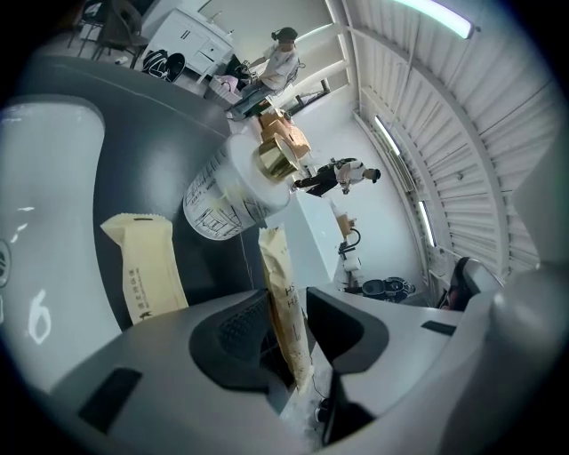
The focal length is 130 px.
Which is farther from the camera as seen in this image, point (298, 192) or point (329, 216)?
point (329, 216)

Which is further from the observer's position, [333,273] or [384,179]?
[384,179]

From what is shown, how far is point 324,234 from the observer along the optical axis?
122.1cm

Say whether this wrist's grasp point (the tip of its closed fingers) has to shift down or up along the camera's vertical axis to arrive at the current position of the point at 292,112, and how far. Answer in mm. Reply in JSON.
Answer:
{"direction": "up", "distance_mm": 3310}

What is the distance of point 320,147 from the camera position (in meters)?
4.267

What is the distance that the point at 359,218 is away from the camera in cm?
400.3

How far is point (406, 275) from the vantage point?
3376 mm

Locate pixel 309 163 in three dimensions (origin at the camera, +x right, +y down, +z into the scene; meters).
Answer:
(0.830, -2.093, 4.392)

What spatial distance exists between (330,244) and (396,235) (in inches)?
149.36

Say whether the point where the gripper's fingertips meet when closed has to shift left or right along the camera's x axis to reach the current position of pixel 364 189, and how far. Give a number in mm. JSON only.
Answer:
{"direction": "right", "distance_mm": 2503}

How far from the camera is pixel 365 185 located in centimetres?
381.6

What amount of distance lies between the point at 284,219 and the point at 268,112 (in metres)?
2.754

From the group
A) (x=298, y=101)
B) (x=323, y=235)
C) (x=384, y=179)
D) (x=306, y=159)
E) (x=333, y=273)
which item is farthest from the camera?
(x=306, y=159)

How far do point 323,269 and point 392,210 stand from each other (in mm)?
4059

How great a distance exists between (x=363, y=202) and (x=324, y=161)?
1876 millimetres

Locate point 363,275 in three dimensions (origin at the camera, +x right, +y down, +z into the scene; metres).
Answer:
(2.643, 1.808, 4.054)

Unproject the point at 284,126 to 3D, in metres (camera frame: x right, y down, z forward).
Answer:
(-0.036, -1.926, 2.334)

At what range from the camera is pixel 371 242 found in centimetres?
389.0

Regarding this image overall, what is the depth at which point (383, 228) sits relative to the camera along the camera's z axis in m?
3.689

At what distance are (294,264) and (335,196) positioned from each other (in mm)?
3830

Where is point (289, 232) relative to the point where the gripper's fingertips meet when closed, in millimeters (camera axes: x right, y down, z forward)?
(19, 17, 922)

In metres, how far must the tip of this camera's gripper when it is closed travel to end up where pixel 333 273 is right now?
1.041

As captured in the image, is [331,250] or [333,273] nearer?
[333,273]

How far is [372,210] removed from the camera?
12.468 ft

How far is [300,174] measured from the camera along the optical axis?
3647 millimetres

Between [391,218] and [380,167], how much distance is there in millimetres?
1628

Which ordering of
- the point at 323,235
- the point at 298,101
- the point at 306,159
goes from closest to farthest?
1. the point at 323,235
2. the point at 298,101
3. the point at 306,159
